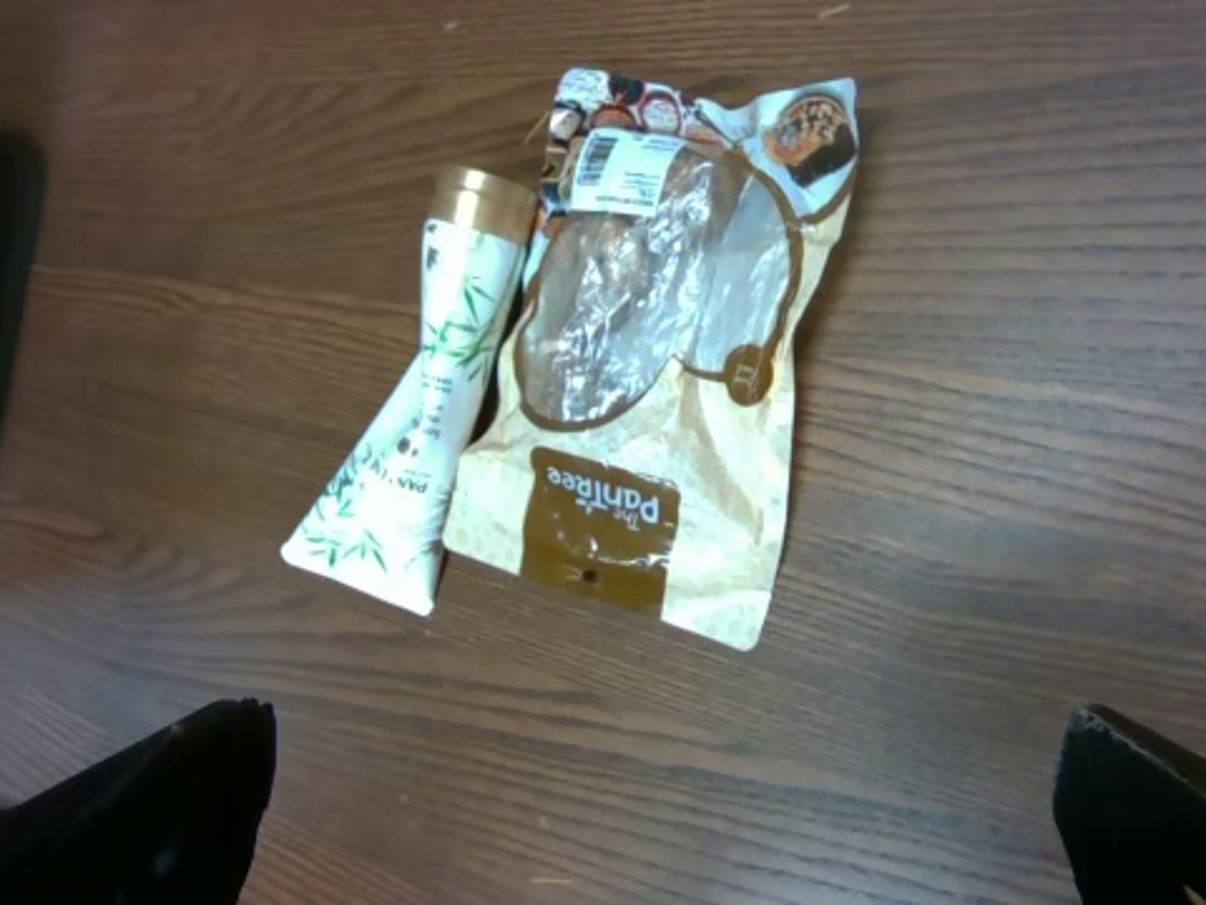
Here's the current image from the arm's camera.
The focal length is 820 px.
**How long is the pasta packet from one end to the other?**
Roughly 0.218m

